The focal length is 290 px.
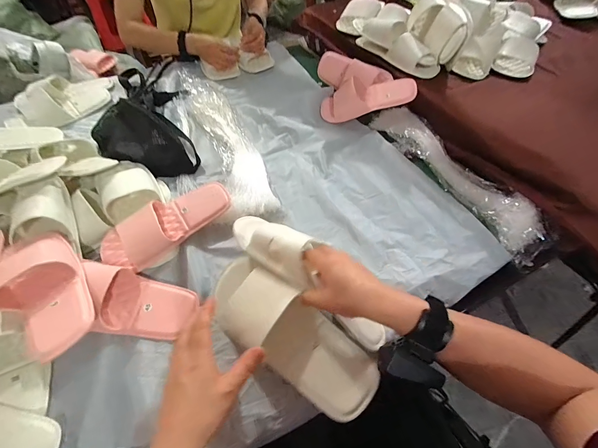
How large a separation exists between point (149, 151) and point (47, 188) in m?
0.182

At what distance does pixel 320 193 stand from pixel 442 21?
0.525 meters

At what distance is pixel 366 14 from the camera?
831 millimetres

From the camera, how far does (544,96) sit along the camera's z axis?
0.696 m

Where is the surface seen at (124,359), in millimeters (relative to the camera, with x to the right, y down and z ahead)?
(-254, 197, 430)

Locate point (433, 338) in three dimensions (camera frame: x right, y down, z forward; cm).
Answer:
(14.8, 12.6, 32.4)

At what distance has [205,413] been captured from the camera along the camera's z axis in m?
0.290

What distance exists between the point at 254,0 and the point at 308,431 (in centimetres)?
124.0

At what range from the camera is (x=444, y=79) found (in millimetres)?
701

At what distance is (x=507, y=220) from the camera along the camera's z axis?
55.5cm

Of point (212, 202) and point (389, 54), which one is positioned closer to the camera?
point (212, 202)

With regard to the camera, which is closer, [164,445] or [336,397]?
[164,445]

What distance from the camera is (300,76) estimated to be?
869 millimetres

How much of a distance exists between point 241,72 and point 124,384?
2.706 ft

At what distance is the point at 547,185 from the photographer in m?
0.529

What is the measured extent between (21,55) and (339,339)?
1290 mm

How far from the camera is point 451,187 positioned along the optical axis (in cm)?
63.2

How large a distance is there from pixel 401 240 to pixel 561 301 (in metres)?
1.143

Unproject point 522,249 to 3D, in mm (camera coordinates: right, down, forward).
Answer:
(410, 47, 539)

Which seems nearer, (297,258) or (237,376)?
(237,376)

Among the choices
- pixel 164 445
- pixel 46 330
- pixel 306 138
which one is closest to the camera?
pixel 164 445

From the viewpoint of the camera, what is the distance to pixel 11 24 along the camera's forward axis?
1.609 meters

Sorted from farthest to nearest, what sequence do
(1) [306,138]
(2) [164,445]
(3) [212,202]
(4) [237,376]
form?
(1) [306,138]
(3) [212,202]
(4) [237,376]
(2) [164,445]
